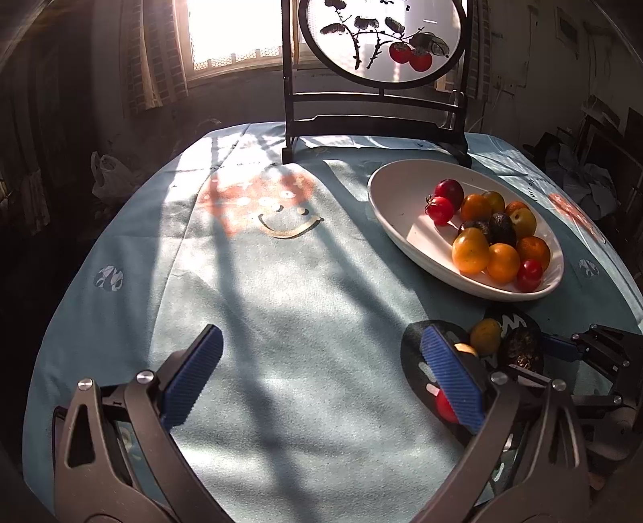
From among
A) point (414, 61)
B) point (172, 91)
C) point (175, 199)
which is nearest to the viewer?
point (175, 199)

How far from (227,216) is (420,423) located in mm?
274

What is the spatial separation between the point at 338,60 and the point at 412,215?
1.083 feet

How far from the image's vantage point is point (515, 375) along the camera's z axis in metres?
0.13

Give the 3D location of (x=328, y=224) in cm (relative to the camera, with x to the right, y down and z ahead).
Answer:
(0.8, -3.3, 26.6)

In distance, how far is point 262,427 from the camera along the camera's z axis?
0.410 feet

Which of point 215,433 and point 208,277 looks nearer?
point 215,433

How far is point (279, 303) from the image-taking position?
193 mm

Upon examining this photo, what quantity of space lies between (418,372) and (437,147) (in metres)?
0.51

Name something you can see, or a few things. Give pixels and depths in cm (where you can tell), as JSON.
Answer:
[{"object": "light blue cloth", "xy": [241, 262], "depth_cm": 22.4}, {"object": "round painted screen", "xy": [382, 44]}, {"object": "white oval plate", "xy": [394, 189], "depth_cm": 29.2}]

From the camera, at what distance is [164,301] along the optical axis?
187 millimetres

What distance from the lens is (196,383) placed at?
7.9 cm

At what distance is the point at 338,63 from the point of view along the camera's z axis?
1.156 ft

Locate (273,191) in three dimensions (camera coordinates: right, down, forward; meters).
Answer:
(-0.063, -0.083, 0.311)

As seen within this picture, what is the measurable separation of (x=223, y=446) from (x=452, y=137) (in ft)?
1.94

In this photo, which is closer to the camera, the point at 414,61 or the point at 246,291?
the point at 246,291

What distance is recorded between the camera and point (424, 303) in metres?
0.19

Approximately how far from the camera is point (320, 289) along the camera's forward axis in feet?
0.67
